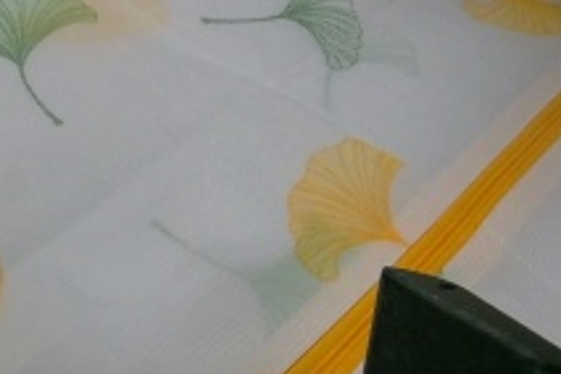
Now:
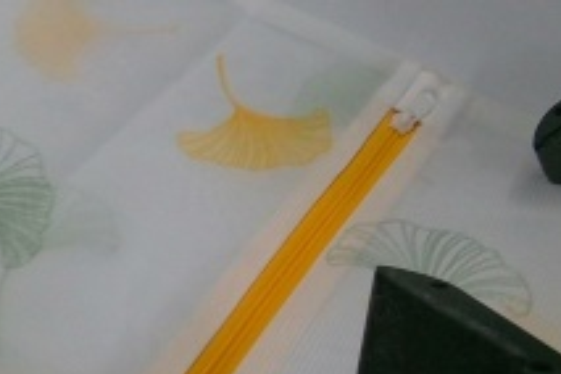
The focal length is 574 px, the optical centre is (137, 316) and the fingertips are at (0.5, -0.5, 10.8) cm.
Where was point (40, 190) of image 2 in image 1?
[350, 21]
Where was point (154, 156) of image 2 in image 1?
[443, 13]
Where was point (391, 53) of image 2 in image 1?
out of view
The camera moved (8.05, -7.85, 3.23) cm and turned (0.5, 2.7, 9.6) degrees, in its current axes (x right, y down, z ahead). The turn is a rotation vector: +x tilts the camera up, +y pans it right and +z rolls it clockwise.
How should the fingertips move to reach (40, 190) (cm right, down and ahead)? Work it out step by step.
Match in image 1: (350, 21)
Lens distortion: small
Corrected for the turn = (350, 21) rotated by (-0.5, -2.7, -9.6) degrees = (269, 3)
Shift in x = 269 − 40 = 229 px
Pixels from centre = 269 − 137 = 132 px
Depth = (focal length × move right − pixels from centre × move ahead) ÷ shift = (574 × 8.05 − 132 × 3.23) ÷ 229 = (4620.7 − 426.36) ÷ 229 = 4194.34 ÷ 229 = 18.3 cm
Right of the camera = (x − centre x) × depth ÷ focal length = (40 − 137) × 18.3 ÷ 574 = -3.1 cm
Down from the camera = (y − centre y) × depth ÷ focal length = (190 − 316) × 18.3 ÷ 574 = -4.0 cm
Offset = (right, down, depth) − fingertips = (-3.1, -4.0, 18.3) − (0.5, -0.5, 10.8) = (-3.6, -3.5, 7.5) cm
Is that point where the fingertips would close? no
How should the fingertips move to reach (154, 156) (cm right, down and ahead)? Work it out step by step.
Match in image 1: (443, 13)
Lens distortion: small
Corrected for the turn = (443, 13) rotated by (-0.5, -2.7, -9.6) degrees = (355, -18)
Shift in x = 355 − 154 = 201 px
Pixels from centre = 355 − 137 = 218 px
Depth = (focal length × move right − pixels from centre × move ahead) ÷ shift = (574 × 8.05 − 218 × 3.23) ÷ 201 = (4620.7 − 704.14) ÷ 201 = 3916.56 ÷ 201 = 19.5 cm
Right of the camera = (x − centre x) × depth ÷ focal length = (154 − 137) × 19.5 ÷ 574 = 0.6 cm
Down from the camera = (y − centre y) × depth ÷ focal length = (156 − 316) × 19.5 ÷ 574 = -5.4 cm
Offset = (right, down, depth) − fingertips = (0.6, -5.4, 19.5) − (0.5, -0.5, 10.8) = (0.1, -4.9, 8.7) cm
Is that point where the fingertips would close? no
